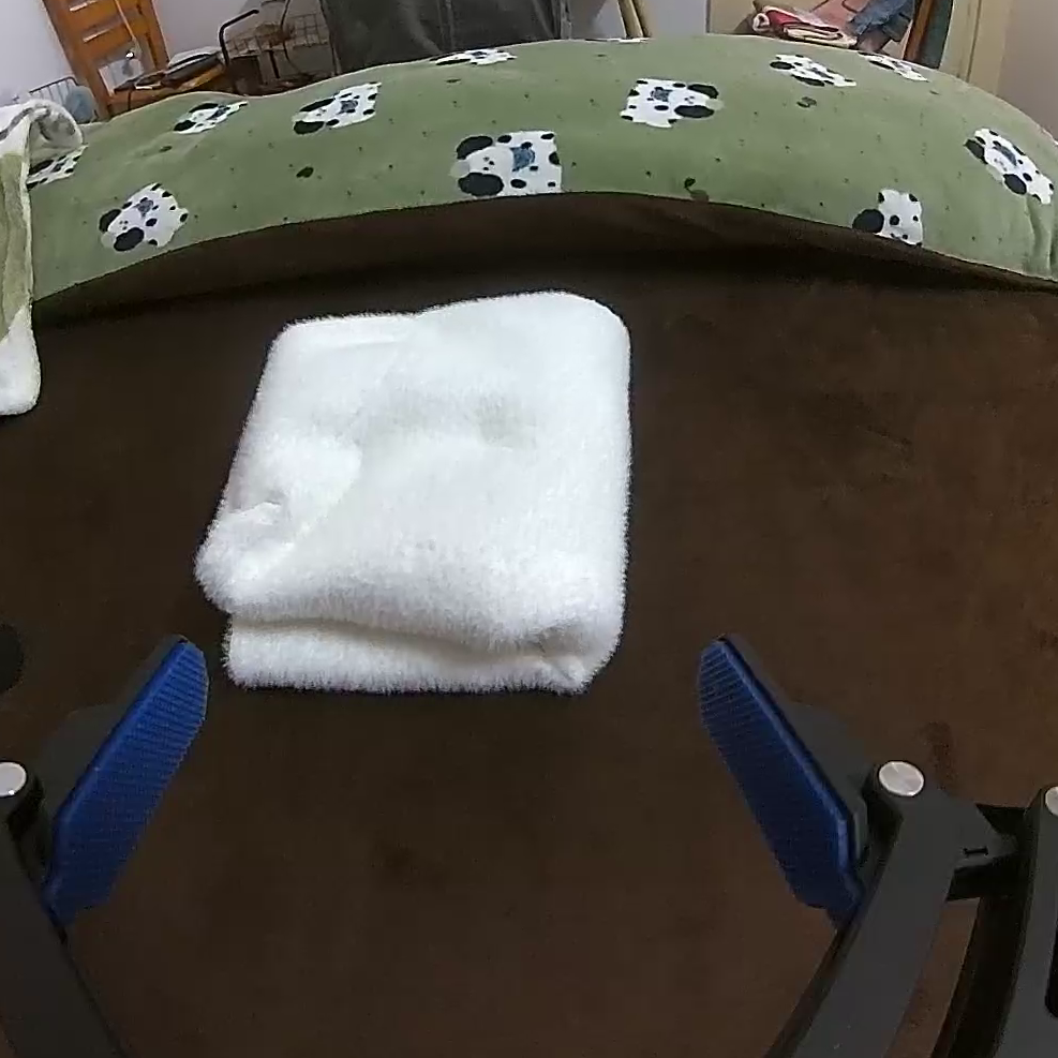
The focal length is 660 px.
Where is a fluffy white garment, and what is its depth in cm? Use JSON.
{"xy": [419, 524], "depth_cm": 34.3}
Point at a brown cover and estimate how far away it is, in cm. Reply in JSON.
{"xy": [377, 917], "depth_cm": 27.6}
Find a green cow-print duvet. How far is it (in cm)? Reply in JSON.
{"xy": [866, 143], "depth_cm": 49.1}
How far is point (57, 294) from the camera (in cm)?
62.5
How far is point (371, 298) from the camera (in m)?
0.60
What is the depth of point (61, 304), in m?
0.64
